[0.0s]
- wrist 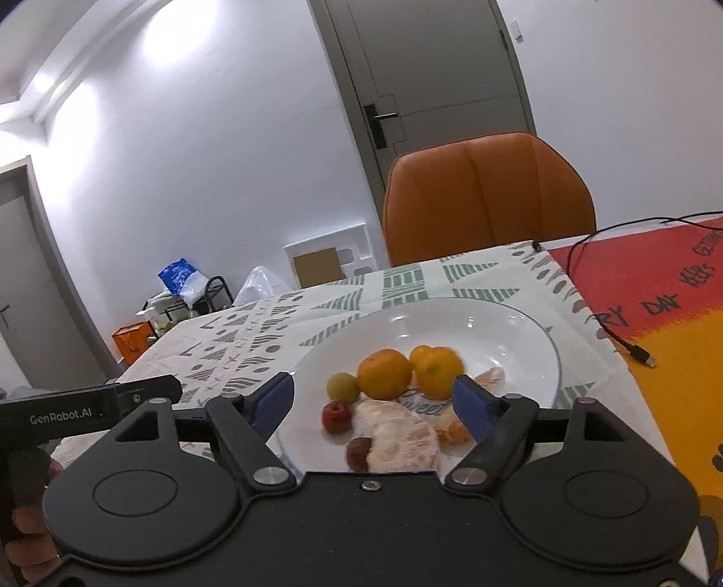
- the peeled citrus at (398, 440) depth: 7.6 inches
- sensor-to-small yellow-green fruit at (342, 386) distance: 10.3 inches
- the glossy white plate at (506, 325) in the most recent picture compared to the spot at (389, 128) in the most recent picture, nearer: the glossy white plate at (506, 325) in the most recent picture
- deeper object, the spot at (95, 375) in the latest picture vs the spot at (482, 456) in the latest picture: the spot at (95, 375) in the latest picture
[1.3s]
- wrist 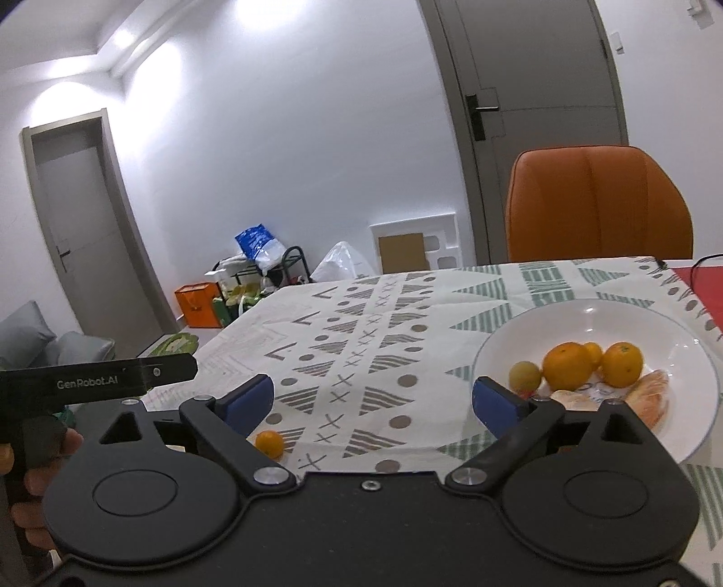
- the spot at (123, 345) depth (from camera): 83.7 inches
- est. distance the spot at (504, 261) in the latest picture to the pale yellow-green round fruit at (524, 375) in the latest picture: 61.1 inches
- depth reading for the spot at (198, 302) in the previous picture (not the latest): 71.3 inches
